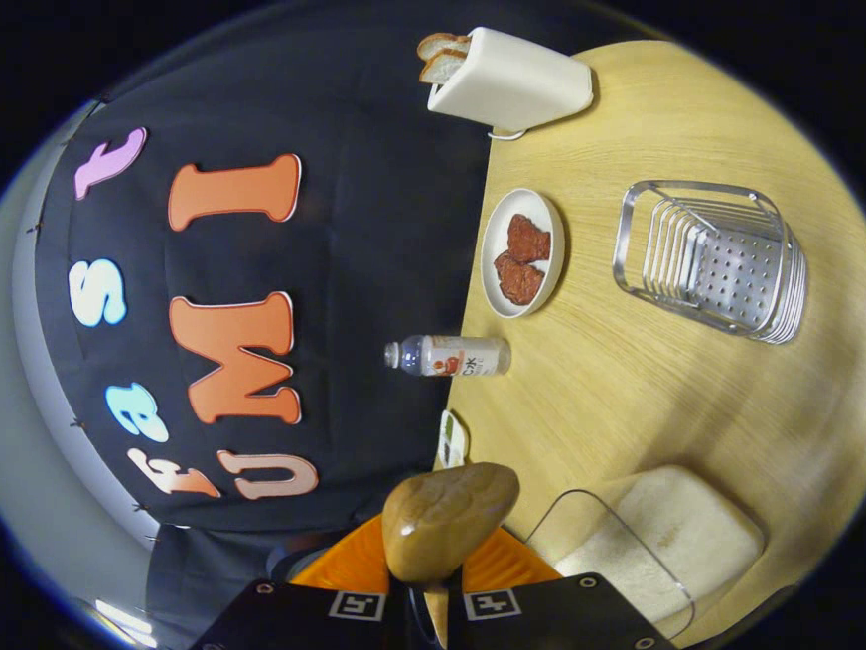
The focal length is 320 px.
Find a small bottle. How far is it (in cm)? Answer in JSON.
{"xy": [443, 356], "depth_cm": 44.1}
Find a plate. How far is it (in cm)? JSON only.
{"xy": [526, 202], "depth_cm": 36.5}
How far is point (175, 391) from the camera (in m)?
0.65
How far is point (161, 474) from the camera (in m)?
0.77
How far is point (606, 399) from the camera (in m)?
0.28
